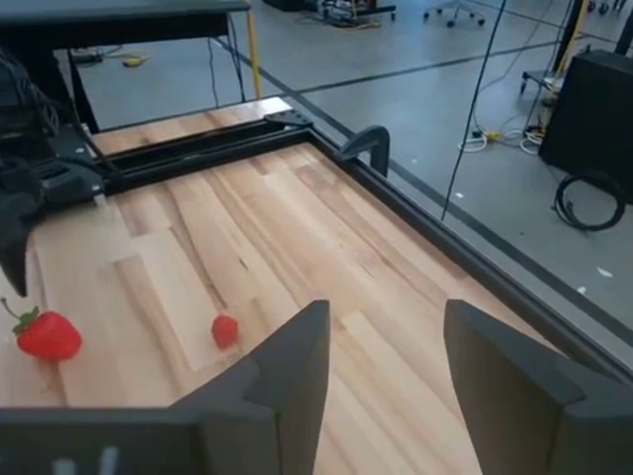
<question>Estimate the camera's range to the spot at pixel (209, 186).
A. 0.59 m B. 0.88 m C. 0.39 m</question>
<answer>A</answer>
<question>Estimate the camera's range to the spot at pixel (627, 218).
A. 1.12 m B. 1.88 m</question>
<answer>B</answer>
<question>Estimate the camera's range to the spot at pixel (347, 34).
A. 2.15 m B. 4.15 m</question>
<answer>B</answer>
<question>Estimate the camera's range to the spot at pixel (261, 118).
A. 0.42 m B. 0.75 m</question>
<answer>B</answer>
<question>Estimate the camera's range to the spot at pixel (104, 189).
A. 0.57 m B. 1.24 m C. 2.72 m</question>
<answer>A</answer>
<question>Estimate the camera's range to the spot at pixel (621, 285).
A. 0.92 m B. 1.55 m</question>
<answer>B</answer>
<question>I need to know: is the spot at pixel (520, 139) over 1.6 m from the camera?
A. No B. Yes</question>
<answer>B</answer>
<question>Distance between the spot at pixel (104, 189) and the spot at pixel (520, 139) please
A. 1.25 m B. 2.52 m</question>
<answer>B</answer>
